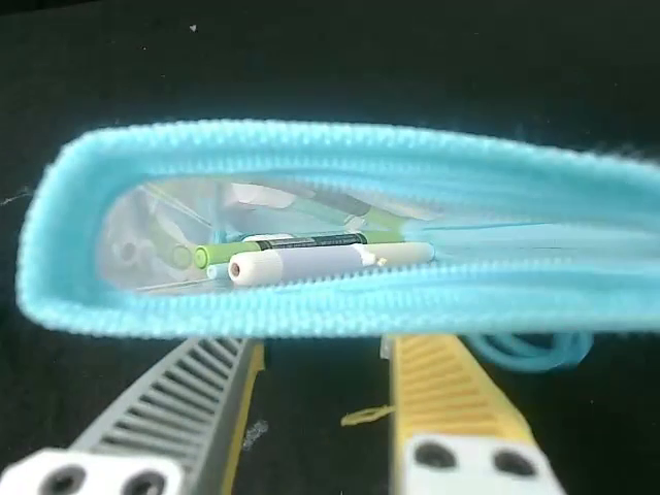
1. Tell me if pixel [9, 406] is farther away than pixel [310, 470].
a. Yes
b. No
a. Yes
2. Tell me if pixel [24, 429] is farther away than pixel [575, 409].
a. Yes
b. No
a. Yes
3. How far does pixel [319, 468] lie from the point of view of this shot?
a. 0.256 m
b. 0.146 m
a. 0.256 m
4. Guess how far pixel [299, 436] is from the lens.
a. 0.455 m
b. 0.267 m
b. 0.267 m
5. How far from pixel [575, 409] is pixel [310, 470]?
a. 0.230 m
b. 0.144 m
c. 0.090 m
d. 0.057 m
b. 0.144 m
6. How far away from the viewer does pixel [265, 402] sit?
a. 0.530 m
b. 0.281 m
c. 0.999 m
b. 0.281 m
7. What's the as-the-crow-flies distance from pixel [9, 406] to pixel [299, 436]?
a. 0.203 m
b. 0.105 m
a. 0.203 m
8. Now find how far pixel [24, 429] is from pixel [319, 468].
a. 0.198 m
b. 0.366 m
c. 0.677 m
d. 0.107 m
a. 0.198 m
